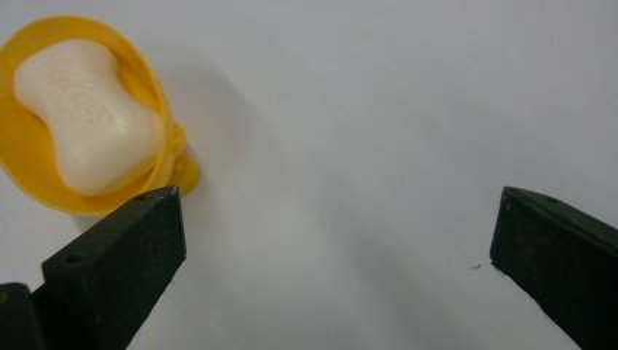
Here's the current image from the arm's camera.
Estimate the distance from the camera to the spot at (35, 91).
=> about 5.8 inches
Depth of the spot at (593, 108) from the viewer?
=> about 7.7 inches
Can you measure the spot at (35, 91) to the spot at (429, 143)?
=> about 8.1 inches
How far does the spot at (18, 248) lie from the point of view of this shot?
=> about 6.8 inches
